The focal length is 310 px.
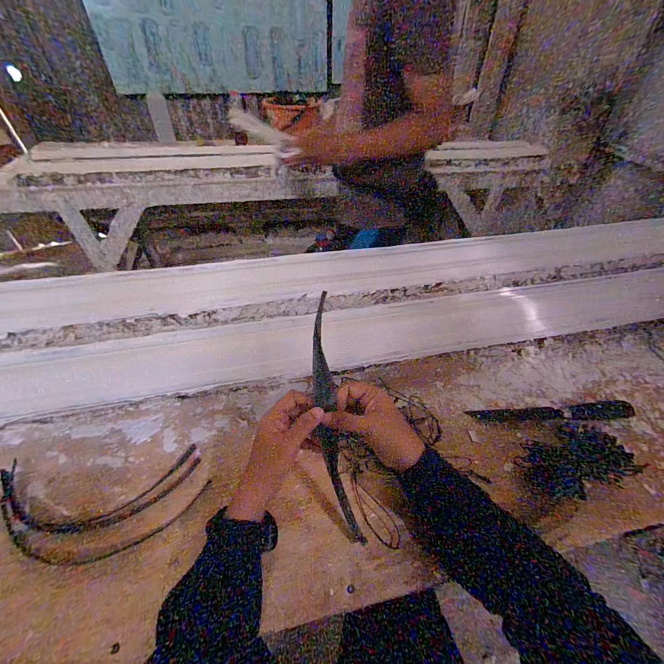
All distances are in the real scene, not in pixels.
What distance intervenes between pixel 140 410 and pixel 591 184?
3.265ft

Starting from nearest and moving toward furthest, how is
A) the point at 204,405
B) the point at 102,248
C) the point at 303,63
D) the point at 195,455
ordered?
the point at 195,455 → the point at 204,405 → the point at 102,248 → the point at 303,63

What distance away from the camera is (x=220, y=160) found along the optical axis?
1378mm

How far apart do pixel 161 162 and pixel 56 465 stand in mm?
1293

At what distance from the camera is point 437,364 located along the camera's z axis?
0.567m

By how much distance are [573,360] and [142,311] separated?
83.3 centimetres

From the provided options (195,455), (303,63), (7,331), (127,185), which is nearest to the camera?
(195,455)

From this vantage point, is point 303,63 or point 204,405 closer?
point 204,405

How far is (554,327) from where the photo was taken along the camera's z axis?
0.691m

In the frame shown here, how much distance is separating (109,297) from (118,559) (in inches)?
16.88

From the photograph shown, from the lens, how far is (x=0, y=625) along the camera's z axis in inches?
12.61

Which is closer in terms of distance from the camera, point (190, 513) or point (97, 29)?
point (190, 513)

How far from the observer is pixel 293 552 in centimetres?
35.3

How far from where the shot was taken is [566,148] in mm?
722

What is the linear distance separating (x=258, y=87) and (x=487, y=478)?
259.4 centimetres

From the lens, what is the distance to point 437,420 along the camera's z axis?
0.479 meters

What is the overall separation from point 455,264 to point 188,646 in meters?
0.895

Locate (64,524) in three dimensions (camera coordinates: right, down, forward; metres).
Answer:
(-0.337, 0.243, 0.385)

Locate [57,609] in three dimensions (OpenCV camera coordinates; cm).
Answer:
(-29.8, 30.1, 33.2)

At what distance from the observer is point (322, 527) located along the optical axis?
1.227 ft

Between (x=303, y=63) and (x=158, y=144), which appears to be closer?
(x=158, y=144)

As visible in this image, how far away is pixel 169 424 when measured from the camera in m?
0.476

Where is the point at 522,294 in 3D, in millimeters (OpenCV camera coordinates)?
(411, -82, 658)
